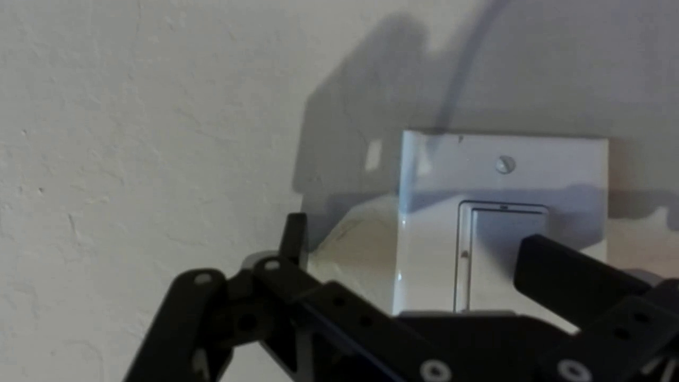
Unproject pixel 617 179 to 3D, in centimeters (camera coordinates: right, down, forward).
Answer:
(10.7, -0.5, 15.1)

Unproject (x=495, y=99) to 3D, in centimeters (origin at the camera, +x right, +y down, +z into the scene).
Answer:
(6.2, -3.8, 15.8)

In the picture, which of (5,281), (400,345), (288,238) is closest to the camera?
(400,345)

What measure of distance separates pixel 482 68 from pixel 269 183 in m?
0.100

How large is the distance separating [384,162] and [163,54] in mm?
111

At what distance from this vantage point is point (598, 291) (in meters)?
0.096

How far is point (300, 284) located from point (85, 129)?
13.7cm

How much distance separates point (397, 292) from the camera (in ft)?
0.499

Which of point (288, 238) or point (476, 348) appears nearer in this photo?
point (476, 348)

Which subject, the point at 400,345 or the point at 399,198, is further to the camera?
the point at 399,198

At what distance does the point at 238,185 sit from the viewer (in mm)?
167

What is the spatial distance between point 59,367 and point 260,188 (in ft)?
0.390

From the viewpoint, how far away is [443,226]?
5.90 inches

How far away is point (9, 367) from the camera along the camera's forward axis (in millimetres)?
173

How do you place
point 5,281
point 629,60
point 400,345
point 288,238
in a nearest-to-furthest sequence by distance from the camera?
point 400,345 < point 288,238 < point 629,60 < point 5,281

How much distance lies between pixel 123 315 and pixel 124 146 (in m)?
0.074

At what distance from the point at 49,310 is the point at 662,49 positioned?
0.912 ft

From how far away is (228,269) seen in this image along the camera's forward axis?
0.542 feet

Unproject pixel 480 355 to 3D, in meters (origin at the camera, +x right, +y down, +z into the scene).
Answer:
(0.030, 0.035, 0.084)

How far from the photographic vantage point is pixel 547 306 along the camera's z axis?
138 millimetres

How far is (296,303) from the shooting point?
93 mm

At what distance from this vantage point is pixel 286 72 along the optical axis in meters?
0.168

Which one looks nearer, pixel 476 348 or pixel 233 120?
pixel 476 348
